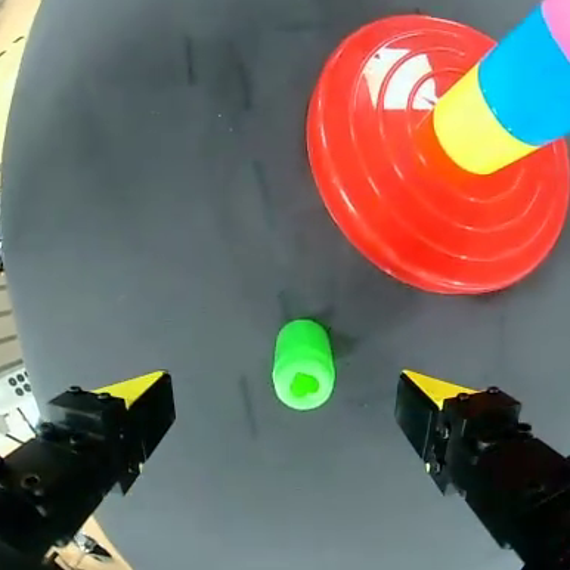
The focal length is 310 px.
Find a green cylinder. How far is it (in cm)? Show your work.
Location: (304, 369)
Edge pixels: (273, 364), (332, 364)
Span in pixels = 332 - 273 = 59 px
Physical span ≈ 2.2 cm
Depth = focal length · physical span / span in pixels = 310 · 2.2 / 59 = 11.6 cm
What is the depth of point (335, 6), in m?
0.151
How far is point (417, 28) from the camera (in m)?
0.130
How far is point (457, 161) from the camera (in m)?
0.132
